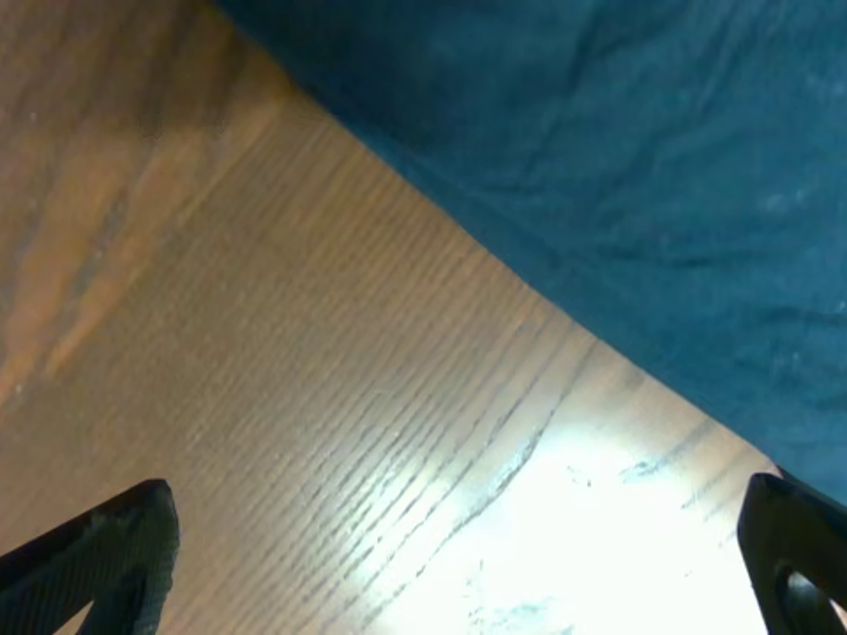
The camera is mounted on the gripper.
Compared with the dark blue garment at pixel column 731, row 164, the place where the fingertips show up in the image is lower.
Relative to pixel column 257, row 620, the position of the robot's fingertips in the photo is higher.
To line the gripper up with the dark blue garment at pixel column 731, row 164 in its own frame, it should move 10 centimetres right and 3 centimetres up.
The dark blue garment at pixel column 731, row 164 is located 18 centimetres from the end effector's fingertips.
